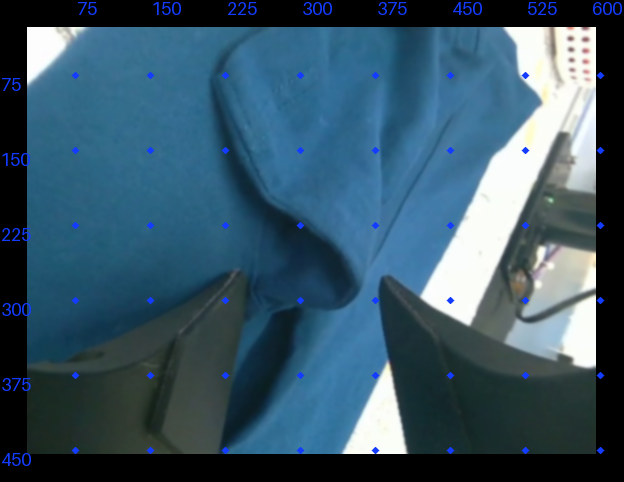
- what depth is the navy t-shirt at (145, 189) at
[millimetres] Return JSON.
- {"value_mm": 111}
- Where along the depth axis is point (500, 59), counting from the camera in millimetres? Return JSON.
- {"value_mm": 256}
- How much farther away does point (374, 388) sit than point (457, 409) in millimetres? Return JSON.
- {"value_mm": 189}
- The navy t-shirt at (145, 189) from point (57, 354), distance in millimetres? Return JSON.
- {"value_mm": 49}
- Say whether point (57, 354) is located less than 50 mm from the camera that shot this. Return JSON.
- {"value": false}
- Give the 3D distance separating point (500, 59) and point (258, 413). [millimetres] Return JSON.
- {"value_mm": 254}
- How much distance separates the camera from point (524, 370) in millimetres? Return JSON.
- {"value_mm": 62}
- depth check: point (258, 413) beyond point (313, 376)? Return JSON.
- {"value": false}
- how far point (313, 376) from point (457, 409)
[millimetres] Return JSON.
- {"value_mm": 132}
